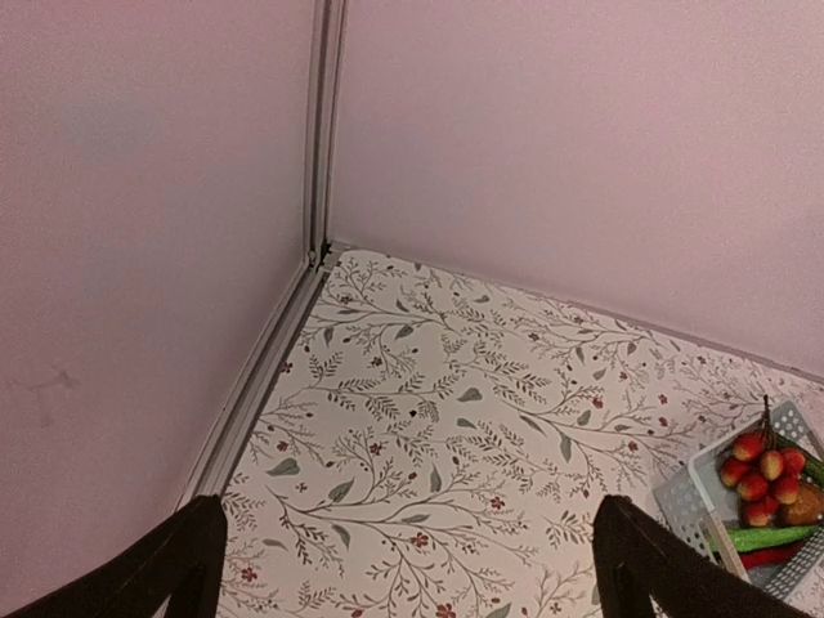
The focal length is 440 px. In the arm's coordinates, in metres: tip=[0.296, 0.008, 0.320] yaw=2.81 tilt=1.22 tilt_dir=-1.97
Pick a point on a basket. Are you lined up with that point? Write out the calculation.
Basket: pixel (697, 502)
Going straight down, the gripper lands at: (348, 612)
Offset right in the picture ≈ 0.346 m
Offset up in the picture ≈ 0.073 m
Picture right, in the arm's axes = (cos(yaw), sin(yaw)) = (cos(2.81), sin(2.81)) = (-0.946, 0.326)
Picture up, in the arm's axes = (-sin(yaw), cos(yaw)) = (-0.326, -0.946)
Move = offset right * picture right + offset up * picture up = 0.346 * (-0.946, 0.326) + 0.073 * (-0.326, -0.946) = (-0.351, 0.044) m
Goal = tip + move = (0.296, 0.008) + (-0.351, 0.044) = (-0.055, 0.052) m
Distance to move = sqrt((-0.351)^2 + 0.044^2) = 0.354 m
Lined up (within 0.02 m)? 0.354 >= 0.02, so no
